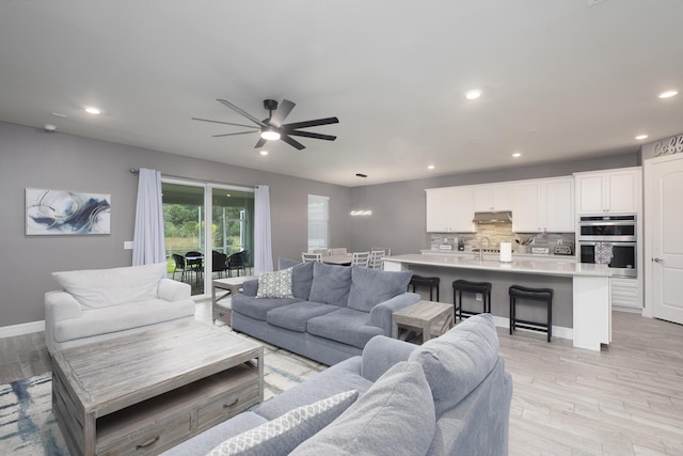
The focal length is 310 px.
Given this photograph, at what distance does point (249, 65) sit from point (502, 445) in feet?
10.2

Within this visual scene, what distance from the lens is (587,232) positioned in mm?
5559

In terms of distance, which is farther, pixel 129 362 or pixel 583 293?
pixel 583 293

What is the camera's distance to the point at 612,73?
2.76m

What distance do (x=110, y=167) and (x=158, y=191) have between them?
73 cm

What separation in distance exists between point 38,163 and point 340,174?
5295 millimetres

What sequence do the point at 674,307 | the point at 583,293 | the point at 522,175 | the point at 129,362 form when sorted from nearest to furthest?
the point at 129,362, the point at 583,293, the point at 674,307, the point at 522,175

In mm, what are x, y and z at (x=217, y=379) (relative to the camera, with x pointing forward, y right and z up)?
(2283, -916, -1116)

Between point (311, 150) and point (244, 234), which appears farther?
point (244, 234)

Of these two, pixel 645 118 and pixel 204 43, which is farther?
pixel 645 118

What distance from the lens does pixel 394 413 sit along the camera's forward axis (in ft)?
2.71

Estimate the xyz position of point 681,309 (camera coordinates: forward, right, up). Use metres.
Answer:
(4.46, 4.89, -1.17)

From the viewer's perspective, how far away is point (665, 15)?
81.2 inches

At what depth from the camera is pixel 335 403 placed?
1.01 meters

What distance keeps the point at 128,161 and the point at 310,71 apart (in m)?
3.90

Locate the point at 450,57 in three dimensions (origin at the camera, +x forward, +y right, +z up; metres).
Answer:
(2.55, 0.90, 1.40)

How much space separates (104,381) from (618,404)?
3677 mm

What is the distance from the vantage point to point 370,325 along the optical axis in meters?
2.85

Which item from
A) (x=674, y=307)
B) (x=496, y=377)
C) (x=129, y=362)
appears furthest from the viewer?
(x=674, y=307)

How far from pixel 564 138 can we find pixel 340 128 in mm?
3366

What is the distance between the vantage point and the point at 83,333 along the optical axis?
10.1 ft

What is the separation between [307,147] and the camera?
16.9 ft

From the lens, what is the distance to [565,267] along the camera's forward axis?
151 inches
